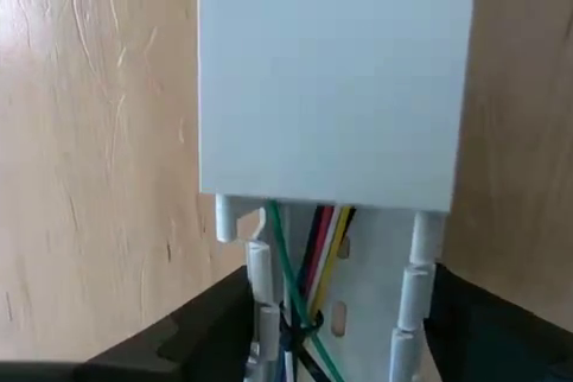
Please find the distance between the flat white cover strip at (332,101) and the gripper's fingertips. [centimeters]
Answer:
6 centimeters
